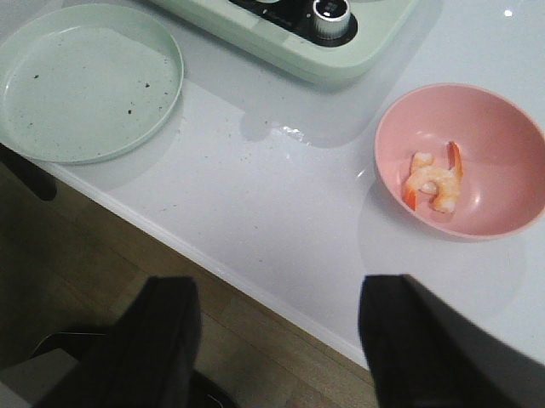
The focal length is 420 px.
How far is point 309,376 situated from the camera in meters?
1.039

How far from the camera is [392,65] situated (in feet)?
1.410

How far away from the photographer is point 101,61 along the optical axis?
0.421 metres

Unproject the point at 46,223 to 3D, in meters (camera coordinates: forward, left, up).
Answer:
(1.219, 0.644, -0.084)

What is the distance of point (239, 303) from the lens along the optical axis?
3.619 ft

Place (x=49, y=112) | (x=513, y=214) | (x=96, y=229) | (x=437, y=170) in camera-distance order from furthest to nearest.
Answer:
1. (x=96, y=229)
2. (x=49, y=112)
3. (x=437, y=170)
4. (x=513, y=214)

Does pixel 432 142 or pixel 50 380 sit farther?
pixel 50 380

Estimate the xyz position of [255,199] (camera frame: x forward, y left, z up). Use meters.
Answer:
(0.368, 0.012, -0.005)

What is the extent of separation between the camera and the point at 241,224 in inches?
14.08

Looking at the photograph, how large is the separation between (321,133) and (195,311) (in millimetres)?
310

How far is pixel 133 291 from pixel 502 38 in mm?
1018

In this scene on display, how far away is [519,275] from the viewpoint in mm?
343

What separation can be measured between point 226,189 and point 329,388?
32.89 inches

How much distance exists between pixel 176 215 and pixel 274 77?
171 millimetres

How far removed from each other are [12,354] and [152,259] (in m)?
0.408

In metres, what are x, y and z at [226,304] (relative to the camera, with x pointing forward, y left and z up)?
(1.103, 0.115, -0.291)

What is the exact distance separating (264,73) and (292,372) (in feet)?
2.759

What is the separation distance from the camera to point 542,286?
0.339 metres

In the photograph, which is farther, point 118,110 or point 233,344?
point 233,344

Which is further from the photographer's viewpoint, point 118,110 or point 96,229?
point 96,229

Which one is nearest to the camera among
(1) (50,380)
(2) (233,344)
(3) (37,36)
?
(3) (37,36)

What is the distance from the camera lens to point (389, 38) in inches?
14.66

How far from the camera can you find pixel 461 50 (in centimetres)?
43.9
